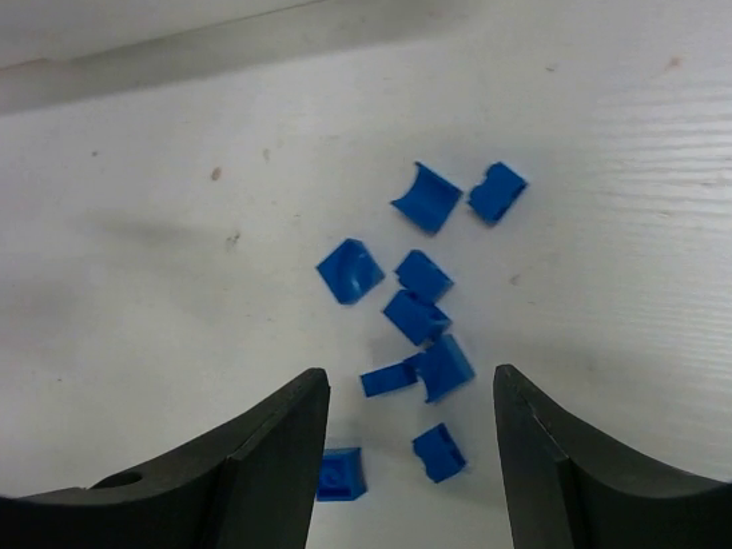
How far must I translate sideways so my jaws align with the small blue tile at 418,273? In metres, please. 0.002 m to the right
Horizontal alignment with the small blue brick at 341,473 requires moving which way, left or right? left
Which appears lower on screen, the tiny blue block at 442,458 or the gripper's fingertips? the tiny blue block at 442,458
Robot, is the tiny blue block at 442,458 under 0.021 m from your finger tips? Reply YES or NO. NO
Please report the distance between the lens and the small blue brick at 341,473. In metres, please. 0.179 m
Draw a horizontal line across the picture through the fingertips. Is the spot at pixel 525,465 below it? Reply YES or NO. YES
